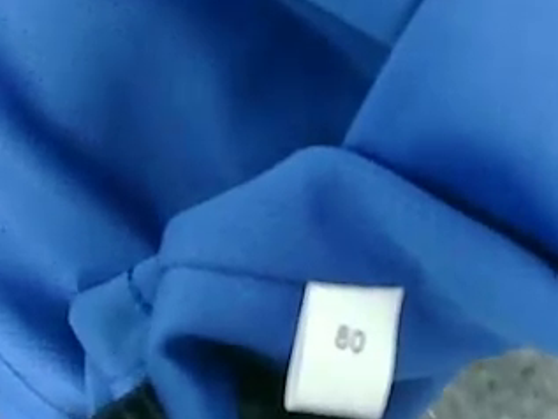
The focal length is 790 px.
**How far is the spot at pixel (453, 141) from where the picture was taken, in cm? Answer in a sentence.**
Seen from the camera, the spot at pixel (453, 141) lies at a depth of 11.6 cm.

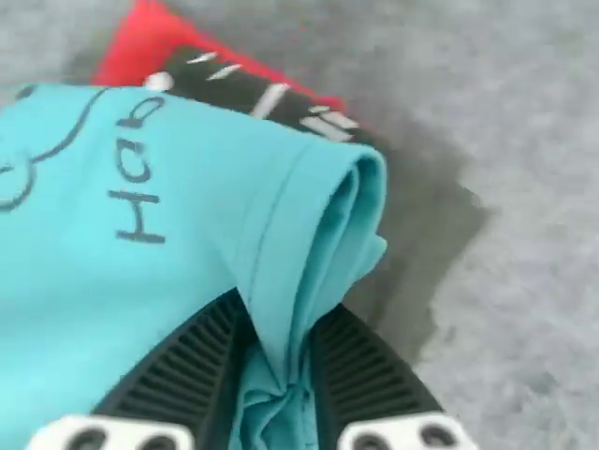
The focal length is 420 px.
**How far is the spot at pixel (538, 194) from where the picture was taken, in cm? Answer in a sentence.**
Seen from the camera, the spot at pixel (538, 194) lies at a depth of 23.9 cm.

